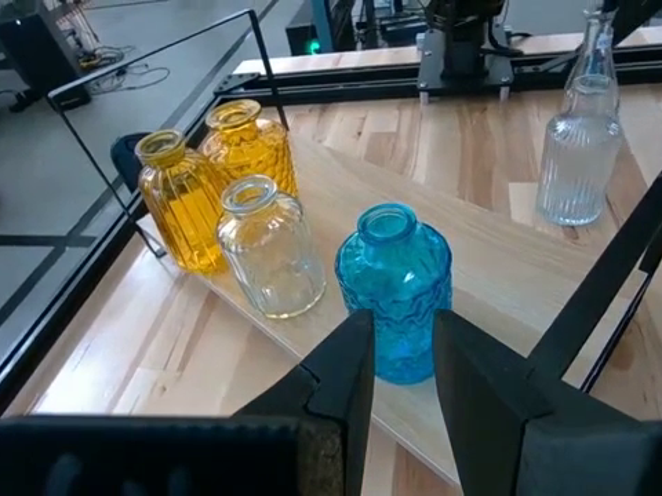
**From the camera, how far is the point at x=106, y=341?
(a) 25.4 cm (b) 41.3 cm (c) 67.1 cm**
b

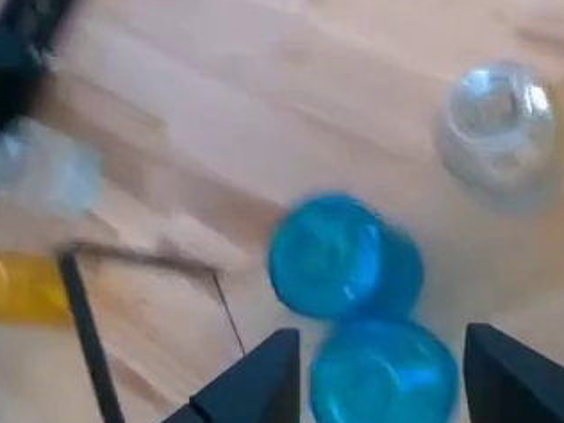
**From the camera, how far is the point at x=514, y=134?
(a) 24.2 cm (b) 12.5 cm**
a

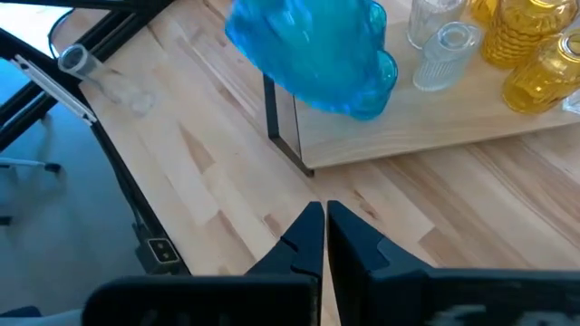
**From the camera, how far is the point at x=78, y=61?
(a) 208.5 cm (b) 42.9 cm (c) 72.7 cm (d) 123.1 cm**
b

